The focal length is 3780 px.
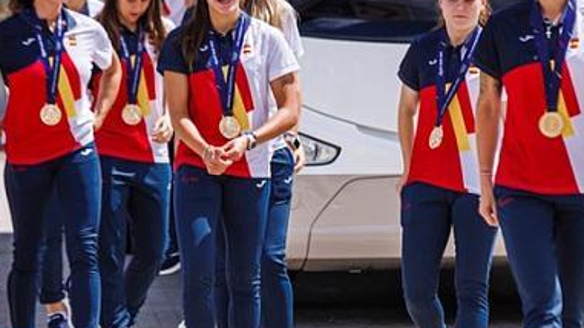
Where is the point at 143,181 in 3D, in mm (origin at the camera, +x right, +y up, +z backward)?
(-621, -74, -15818)

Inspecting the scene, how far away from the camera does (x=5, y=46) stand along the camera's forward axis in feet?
49.9

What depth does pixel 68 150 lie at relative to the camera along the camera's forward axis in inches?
595

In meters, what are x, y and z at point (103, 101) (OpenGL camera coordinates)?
(-0.77, 0.26, -15.55)

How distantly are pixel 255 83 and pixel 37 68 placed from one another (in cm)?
155

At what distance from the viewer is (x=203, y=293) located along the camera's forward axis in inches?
548

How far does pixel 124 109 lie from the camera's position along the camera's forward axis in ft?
51.7

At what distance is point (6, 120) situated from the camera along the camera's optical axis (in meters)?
15.2

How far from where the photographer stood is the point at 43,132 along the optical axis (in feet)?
49.5

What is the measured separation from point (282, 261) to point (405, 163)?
2.04 feet

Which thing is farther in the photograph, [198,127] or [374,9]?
[374,9]

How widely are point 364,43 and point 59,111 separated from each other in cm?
279

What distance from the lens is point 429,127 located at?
1447cm

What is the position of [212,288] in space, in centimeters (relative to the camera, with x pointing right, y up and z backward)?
(-29, -46, -1400)

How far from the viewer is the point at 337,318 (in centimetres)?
1895

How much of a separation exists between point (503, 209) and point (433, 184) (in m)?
1.56

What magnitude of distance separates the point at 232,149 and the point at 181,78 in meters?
0.40

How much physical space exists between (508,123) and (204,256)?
4.91ft

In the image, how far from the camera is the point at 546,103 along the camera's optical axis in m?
12.7

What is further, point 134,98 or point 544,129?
point 134,98
